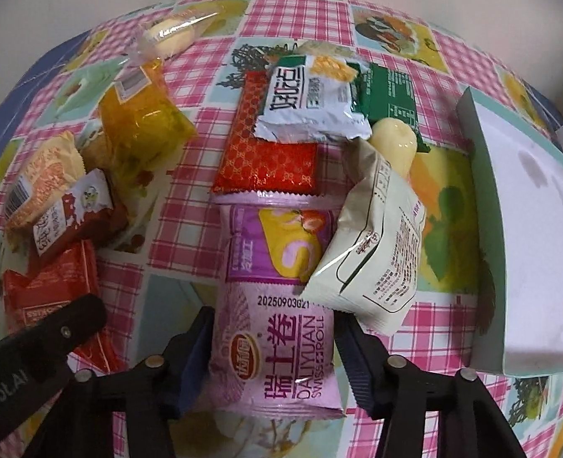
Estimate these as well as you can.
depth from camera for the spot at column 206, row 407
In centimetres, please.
The camera is 10.4 cm from the spot at column 206, row 407.
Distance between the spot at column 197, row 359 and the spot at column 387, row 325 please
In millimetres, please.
It comes to 82 mm.
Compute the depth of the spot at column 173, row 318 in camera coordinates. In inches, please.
The depth is 4.8 in.
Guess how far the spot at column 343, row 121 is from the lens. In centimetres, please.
It's about 12.2 cm away.
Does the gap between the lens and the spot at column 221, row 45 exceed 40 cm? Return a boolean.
False
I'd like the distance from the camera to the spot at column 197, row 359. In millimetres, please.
I'd say 80 mm.
